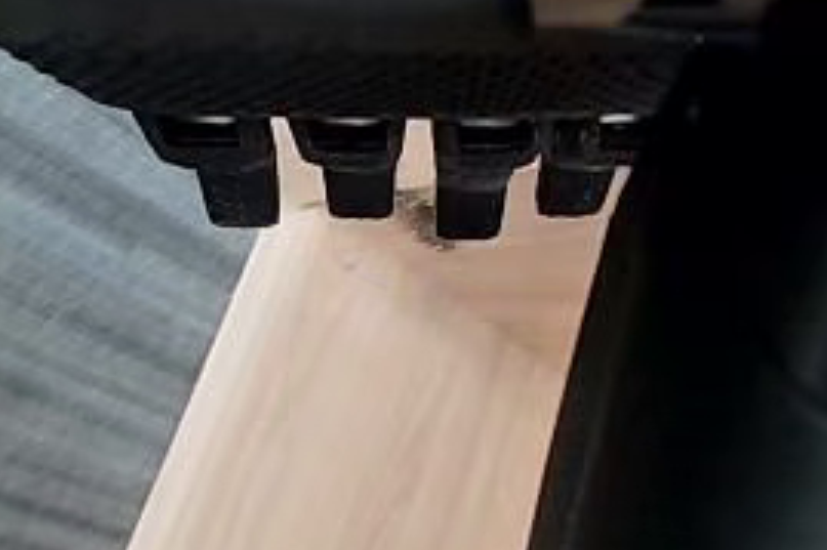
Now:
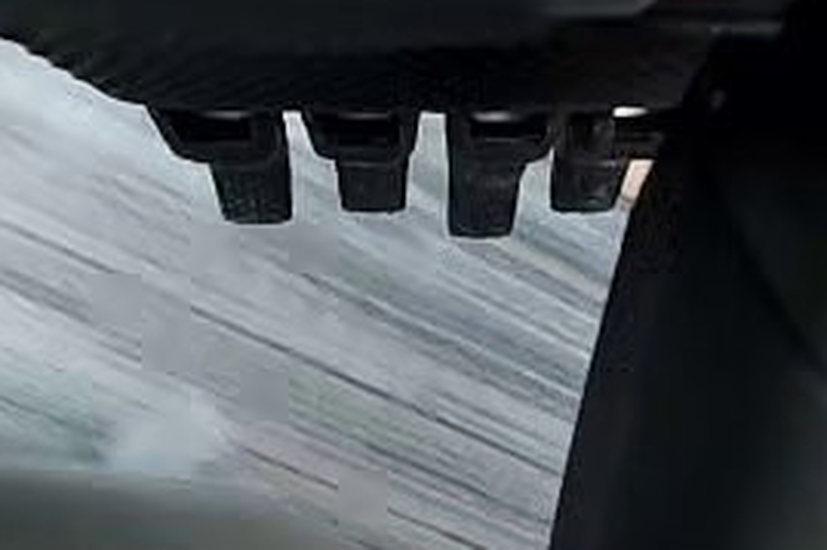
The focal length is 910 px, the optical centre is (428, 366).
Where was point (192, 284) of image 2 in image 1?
out of view
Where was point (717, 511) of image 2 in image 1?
on the gripper
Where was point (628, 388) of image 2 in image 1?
on the gripper
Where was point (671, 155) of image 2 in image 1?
on the gripper
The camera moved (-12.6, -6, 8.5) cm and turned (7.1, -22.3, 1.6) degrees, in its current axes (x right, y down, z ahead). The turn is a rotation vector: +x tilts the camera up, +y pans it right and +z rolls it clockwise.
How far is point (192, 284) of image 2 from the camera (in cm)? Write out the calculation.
Same point in image 1: out of view, so can't triangulate
Depth by eye ≈ 49.8 cm
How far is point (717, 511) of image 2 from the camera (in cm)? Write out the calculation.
Same point in image 1: it moves with the camera, so can't triangulate
Depth by eye ≈ 5.4 cm
